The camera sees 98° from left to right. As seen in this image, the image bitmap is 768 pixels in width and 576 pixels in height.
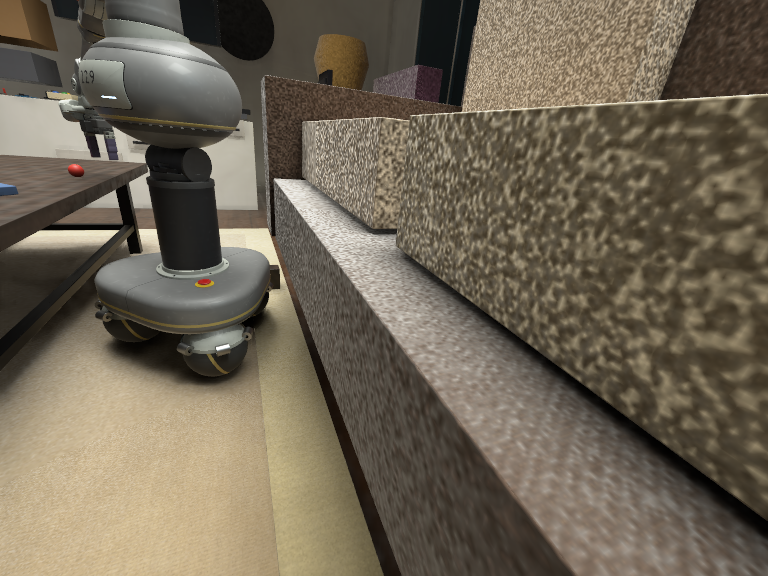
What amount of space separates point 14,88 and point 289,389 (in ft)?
13.454

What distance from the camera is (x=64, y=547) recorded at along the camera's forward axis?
557 millimetres

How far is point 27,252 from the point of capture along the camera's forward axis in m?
1.655

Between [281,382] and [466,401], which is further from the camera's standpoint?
[281,382]

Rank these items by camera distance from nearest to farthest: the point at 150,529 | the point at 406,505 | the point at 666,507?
the point at 666,507 → the point at 406,505 → the point at 150,529

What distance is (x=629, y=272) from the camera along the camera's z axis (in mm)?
202

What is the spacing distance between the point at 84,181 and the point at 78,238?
1065 mm

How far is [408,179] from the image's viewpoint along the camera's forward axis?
454 millimetres

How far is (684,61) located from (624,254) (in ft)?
2.763

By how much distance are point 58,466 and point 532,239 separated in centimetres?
97.9

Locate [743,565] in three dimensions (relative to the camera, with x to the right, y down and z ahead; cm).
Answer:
(15.8, 12.2, 14.6)

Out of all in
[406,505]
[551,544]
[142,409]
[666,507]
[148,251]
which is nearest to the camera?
[551,544]

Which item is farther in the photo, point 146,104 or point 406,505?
point 146,104

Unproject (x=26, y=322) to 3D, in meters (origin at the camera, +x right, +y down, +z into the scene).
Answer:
(-0.928, 0.090, 0.861)

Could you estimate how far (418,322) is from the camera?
1.044 feet

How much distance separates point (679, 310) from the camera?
0.180 metres

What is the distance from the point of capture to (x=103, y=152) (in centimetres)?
250.6

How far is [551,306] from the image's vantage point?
255 millimetres

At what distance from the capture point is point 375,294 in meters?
0.367

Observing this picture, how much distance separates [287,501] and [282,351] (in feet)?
1.707

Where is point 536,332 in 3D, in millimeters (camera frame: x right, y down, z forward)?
(124, 36, 271)

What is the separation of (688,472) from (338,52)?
9.736ft

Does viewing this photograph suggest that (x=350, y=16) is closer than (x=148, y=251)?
No
